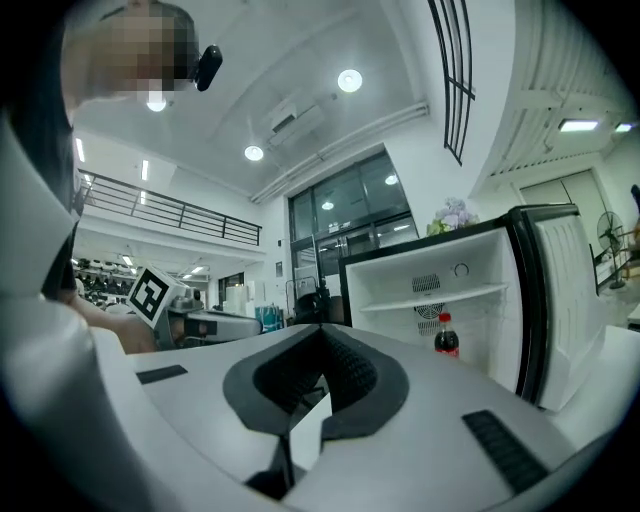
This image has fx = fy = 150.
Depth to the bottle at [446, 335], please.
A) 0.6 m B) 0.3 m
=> B) 0.3 m
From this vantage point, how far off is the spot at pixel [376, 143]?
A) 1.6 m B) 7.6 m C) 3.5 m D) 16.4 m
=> C) 3.5 m
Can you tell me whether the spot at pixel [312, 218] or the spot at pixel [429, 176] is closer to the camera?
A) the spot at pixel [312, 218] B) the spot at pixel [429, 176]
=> B) the spot at pixel [429, 176]
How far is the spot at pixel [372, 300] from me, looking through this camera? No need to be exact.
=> 0.5 m
